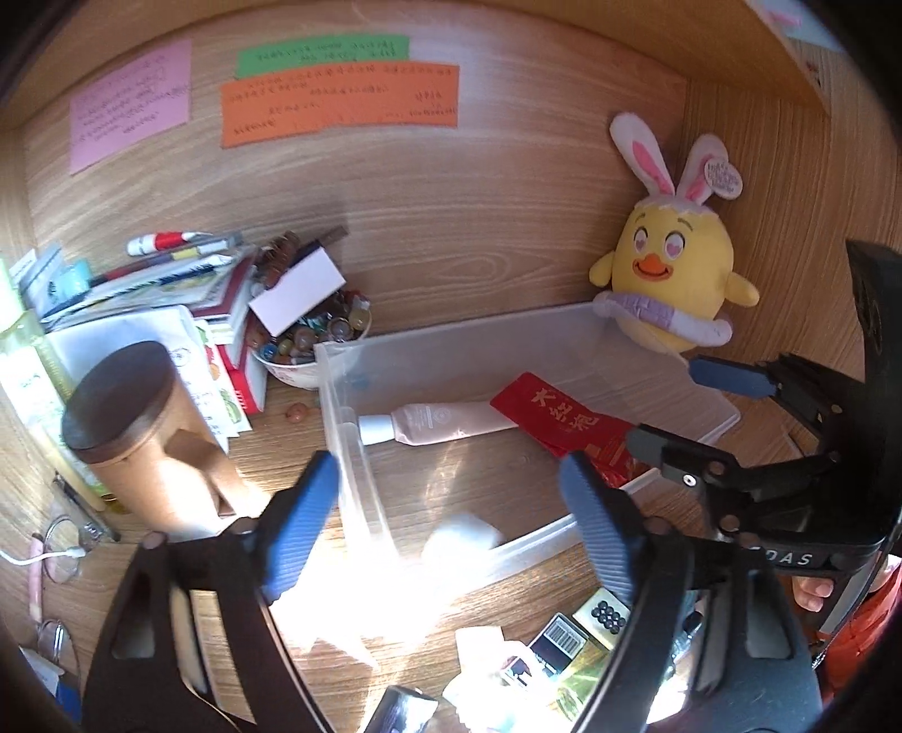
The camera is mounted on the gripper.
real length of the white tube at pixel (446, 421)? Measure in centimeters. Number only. 11.1
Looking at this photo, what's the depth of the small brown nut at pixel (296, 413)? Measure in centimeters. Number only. 26.4
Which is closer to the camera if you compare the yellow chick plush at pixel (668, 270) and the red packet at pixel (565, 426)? red packet
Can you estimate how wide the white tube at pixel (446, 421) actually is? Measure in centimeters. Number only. 3.0
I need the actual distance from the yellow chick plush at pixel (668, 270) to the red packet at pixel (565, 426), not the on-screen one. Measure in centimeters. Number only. 19.9
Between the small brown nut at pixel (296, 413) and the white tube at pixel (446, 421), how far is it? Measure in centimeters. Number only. 12.4
